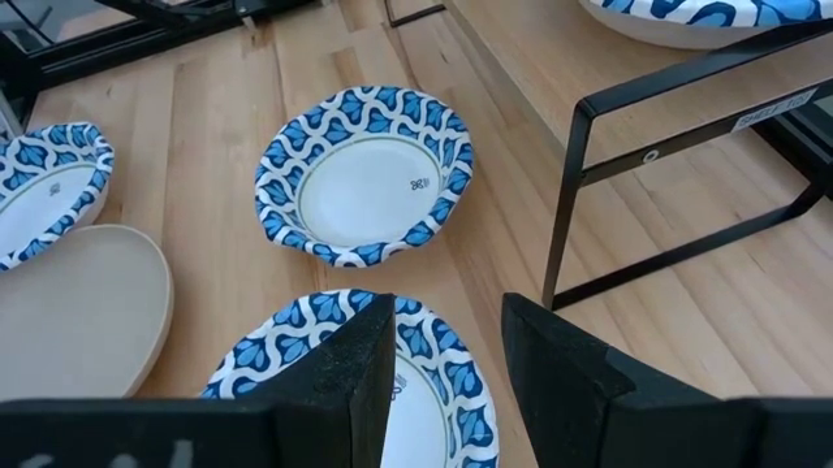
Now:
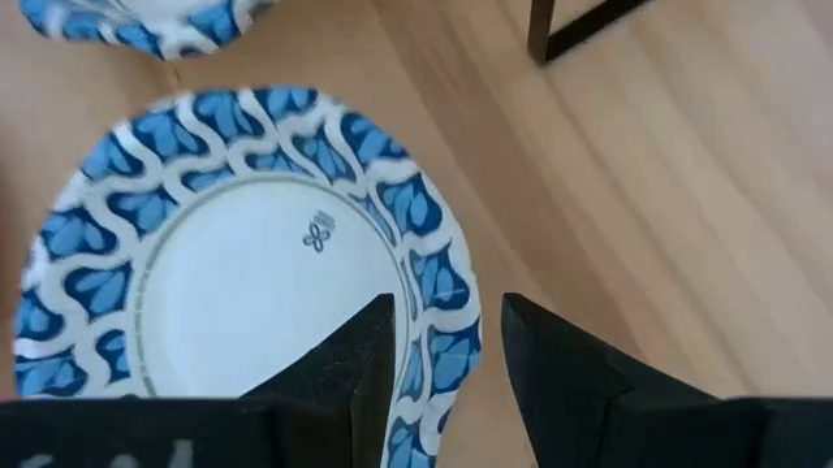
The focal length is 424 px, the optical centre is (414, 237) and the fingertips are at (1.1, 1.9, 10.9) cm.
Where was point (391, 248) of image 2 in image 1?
[442, 407]
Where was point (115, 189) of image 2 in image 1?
[284, 332]
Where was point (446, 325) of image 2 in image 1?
[476, 456]
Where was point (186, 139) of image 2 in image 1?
[336, 313]
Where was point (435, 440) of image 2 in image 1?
out of view
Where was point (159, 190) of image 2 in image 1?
[305, 338]
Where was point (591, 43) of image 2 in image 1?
[577, 305]
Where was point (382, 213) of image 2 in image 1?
[443, 381]
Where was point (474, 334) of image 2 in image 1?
[493, 464]
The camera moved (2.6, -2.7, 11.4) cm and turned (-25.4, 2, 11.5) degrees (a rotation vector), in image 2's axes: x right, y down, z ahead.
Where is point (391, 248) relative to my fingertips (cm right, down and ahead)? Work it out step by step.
Match in image 1: (442, 407)
Lens distortion: small
With the camera's turn undone = (442, 407) rotated by (25.4, -2, -11.5) degrees = (438, 205)
Parallax in x = 438 - 391 = 47 px
Pixels from centre = 438 - 414 = 24 px
Depth = (focal length * move right - pixels from centre * move ahead) / parallax = (424 * 2.6 - 24 * 11.4) / 47 = (1102.4 - 273.6) / 47 = 828.8 / 47 = 17.6 cm
Right of the camera = (x - centre x) * depth / focal length = (391 - 414) * 17.6 / 424 = -1.0 cm
Down from the camera = (y - centre y) * depth / focal length = (248 - 237) * 17.6 / 424 = 0.5 cm
Offset = (right, down, depth) - fingertips = (-1.0, 0.5, 17.6) - (1.1, 1.9, 10.9) = (-2.1, -1.4, 6.7) cm
Would closing now pinch that exact spot? no
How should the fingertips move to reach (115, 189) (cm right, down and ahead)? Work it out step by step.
Match in image 1: (284, 332)
Lens distortion: small
With the camera's turn undone = (284, 332) rotated by (25.4, -2, -11.5) degrees = (272, 168)
Parallax in x = 272 - 115 = 157 px
Pixels from centre = 272 - 414 = -142 px
Depth = (focal length * move right - pixels from centre * move ahead) / parallax = (424 * 2.6 - (-142) * 11.4) / 157 = (1102.4 - (-1618.8)) / 157 = 2721.2 / 157 = 17.3 cm
Right of the camera ~ -12.4 cm
Down from the camera ~ -2.0 cm
Offset = (right, down, depth) - fingertips = (-12.4, -2.0, 17.3) - (1.1, 1.9, 10.9) = (-13.5, -3.9, 6.4) cm
Would closing now pinch that exact spot? no
